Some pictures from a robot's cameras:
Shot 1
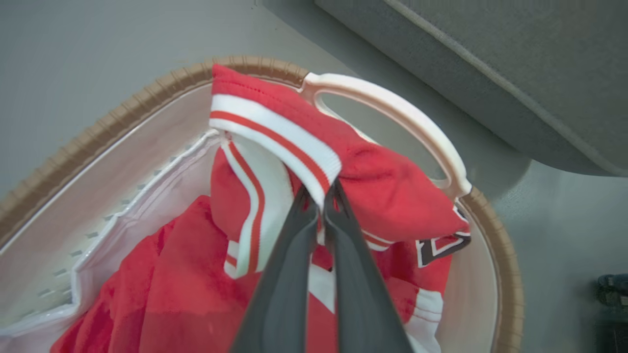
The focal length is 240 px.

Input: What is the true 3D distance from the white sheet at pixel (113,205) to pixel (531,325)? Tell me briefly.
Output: Just about 0.490 meters.
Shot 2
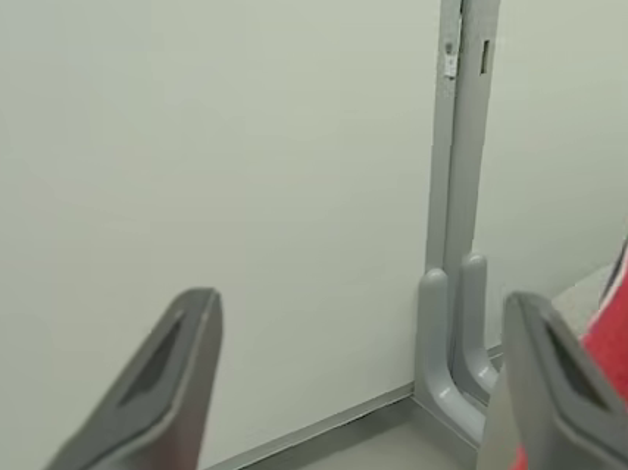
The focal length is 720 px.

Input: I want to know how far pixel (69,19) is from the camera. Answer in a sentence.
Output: Pixel (69,19) sits about 0.587 meters away.
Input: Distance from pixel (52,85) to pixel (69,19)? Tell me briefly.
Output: Straight line: 0.053 meters.
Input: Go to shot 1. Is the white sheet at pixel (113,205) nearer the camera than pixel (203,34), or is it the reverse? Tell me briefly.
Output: The white sheet at pixel (113,205), it seems.
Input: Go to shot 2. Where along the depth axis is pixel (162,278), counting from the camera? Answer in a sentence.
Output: Pixel (162,278) sits about 0.699 meters away.
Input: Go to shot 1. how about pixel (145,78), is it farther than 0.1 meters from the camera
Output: yes
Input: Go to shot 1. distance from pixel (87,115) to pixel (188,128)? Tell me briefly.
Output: Somewhere around 0.179 meters.
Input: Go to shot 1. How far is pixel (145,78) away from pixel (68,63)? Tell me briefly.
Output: roughly 0.091 meters
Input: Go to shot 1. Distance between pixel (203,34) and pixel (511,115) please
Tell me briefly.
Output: Estimated: 0.390 meters.
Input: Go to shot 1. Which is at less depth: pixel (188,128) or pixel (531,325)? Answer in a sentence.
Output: Pixel (188,128) is in front.
